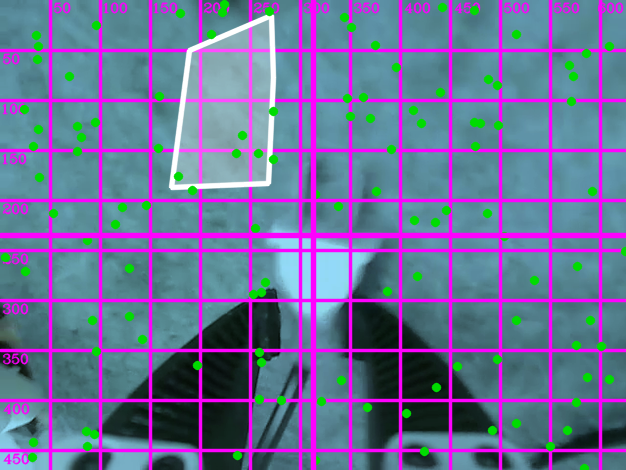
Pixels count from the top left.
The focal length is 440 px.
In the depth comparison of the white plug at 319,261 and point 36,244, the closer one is the white plug at 319,261.
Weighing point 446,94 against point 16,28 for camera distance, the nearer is point 446,94.
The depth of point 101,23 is one hundred millimetres.
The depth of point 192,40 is ninety-six millimetres.
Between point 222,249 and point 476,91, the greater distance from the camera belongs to point 222,249.
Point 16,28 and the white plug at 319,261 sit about ninety-four millimetres from each other.
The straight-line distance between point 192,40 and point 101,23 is twenty-three millimetres.
